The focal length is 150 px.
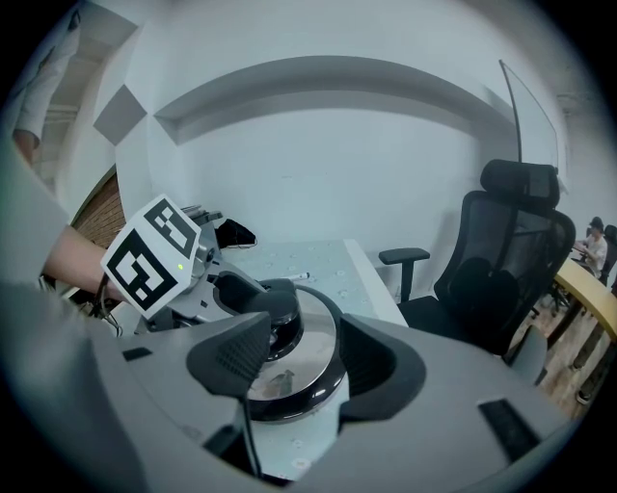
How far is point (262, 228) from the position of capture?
68.4 cm

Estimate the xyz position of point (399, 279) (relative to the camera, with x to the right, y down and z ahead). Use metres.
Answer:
(0.542, 0.215, 0.770)

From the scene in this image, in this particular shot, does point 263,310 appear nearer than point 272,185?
Yes

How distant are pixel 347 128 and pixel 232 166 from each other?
530 millimetres

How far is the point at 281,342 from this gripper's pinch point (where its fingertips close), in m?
0.089

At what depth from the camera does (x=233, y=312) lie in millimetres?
139

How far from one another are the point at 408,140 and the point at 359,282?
678 millimetres

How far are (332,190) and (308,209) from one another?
136 mm

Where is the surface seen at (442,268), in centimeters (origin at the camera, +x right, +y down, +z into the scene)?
(86.3, 15.9, 73.8)

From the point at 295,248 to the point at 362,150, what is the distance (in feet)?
1.654

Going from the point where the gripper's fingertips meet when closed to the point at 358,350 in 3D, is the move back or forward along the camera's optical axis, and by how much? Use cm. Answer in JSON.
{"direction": "back", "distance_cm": 2.6}

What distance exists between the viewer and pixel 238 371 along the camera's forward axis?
6.8 cm

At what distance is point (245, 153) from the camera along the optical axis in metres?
0.557

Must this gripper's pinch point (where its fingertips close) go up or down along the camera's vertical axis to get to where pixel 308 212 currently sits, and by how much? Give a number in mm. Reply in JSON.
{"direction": "up", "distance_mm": 194}

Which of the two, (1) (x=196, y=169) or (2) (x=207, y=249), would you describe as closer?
(2) (x=207, y=249)

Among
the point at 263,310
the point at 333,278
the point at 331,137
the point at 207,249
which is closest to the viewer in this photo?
the point at 207,249

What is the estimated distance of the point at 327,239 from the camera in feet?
2.273

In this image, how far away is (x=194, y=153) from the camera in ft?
1.791

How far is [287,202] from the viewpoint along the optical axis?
2.086 ft

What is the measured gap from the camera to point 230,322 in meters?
0.080

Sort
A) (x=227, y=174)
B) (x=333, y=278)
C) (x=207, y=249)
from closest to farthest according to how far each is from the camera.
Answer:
(x=207, y=249), (x=333, y=278), (x=227, y=174)

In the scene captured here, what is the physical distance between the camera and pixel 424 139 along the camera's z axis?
0.490 meters

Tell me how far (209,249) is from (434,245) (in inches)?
39.03

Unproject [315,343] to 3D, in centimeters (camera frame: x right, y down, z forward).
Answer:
(1.0, 13.1, 16.9)

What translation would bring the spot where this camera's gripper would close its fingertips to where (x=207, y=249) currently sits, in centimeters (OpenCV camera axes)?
(-10.2, -4.6, 3.4)

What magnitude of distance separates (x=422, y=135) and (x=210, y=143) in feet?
3.294
